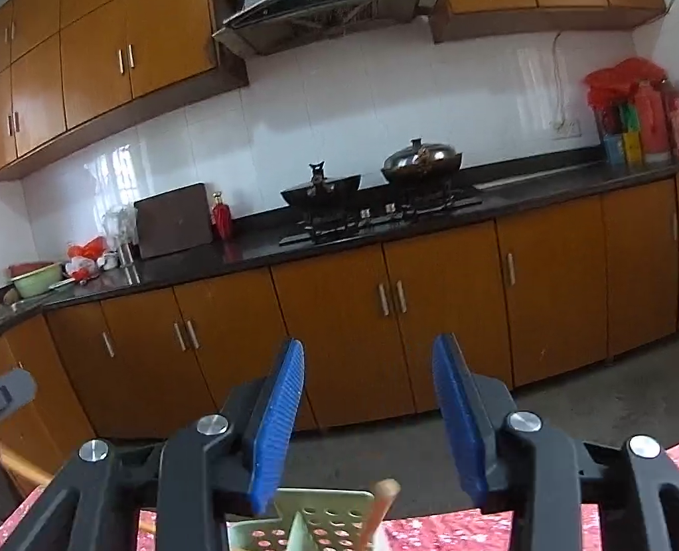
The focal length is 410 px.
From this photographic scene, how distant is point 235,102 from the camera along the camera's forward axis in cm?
178.7

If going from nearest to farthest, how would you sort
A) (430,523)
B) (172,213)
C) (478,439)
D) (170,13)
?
(478,439) → (430,523) → (170,13) → (172,213)

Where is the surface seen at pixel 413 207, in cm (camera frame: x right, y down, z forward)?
(26.9, -24.5, 145.4)

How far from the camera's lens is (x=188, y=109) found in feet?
5.955

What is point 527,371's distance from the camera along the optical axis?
141.1 cm

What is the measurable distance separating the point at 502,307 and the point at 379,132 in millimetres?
955

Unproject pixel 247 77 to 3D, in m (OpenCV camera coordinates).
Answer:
(-0.450, -0.921, 1.739)

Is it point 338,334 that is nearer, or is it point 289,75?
point 338,334

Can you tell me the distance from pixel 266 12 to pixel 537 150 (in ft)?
4.452

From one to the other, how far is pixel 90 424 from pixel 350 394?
132.1cm

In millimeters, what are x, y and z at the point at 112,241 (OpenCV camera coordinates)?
(-1190, -158, 1904)

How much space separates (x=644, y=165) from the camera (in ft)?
4.314

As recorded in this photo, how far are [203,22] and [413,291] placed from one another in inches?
52.15

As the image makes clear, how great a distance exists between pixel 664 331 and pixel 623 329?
0.800 feet

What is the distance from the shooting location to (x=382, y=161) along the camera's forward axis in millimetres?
1799

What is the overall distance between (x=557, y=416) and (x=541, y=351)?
25.8 cm

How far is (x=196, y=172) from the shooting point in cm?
188.6

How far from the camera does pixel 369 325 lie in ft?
4.582

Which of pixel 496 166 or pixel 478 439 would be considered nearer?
pixel 478 439

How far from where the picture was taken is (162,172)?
190.3cm

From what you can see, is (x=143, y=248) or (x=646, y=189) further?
(x=143, y=248)

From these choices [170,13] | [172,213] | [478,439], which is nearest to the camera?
[478,439]

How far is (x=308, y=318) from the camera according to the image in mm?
1404
